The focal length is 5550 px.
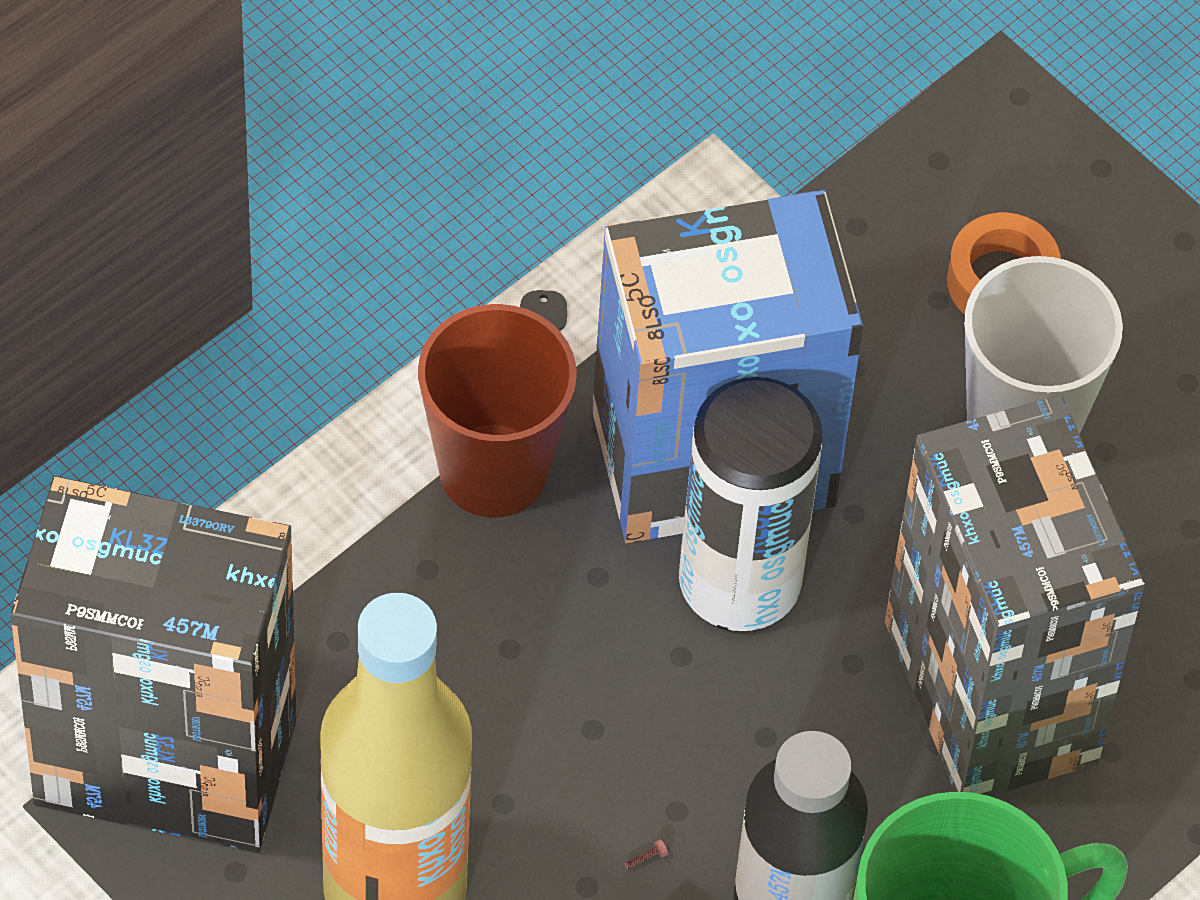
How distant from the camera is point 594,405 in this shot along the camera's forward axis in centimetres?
241.9

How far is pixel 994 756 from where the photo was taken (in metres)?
2.309

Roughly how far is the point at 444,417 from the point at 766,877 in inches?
9.49

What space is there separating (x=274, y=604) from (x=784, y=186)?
41.84 inches

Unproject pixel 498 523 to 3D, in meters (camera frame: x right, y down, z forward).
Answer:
(-0.044, 0.032, 2.401)

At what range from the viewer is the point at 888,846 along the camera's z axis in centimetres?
223.9

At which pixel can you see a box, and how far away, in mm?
(1012, 597), 2205 mm

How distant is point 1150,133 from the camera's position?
10.630 feet

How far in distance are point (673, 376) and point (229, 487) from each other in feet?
2.818

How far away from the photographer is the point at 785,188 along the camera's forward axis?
321.2cm

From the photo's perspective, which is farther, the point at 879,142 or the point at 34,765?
the point at 879,142

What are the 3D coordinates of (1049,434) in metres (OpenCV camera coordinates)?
(0.182, -0.006, 2.243)

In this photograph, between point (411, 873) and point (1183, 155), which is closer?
point (411, 873)

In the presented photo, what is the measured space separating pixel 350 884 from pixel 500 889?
8.3 centimetres

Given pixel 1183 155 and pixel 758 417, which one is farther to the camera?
pixel 1183 155

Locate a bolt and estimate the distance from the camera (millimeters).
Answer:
[648,854], 2320 millimeters

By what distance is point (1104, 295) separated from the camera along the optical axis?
2.357 m

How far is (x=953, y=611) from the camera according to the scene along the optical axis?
7.422 ft

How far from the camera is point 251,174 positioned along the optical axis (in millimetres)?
3204
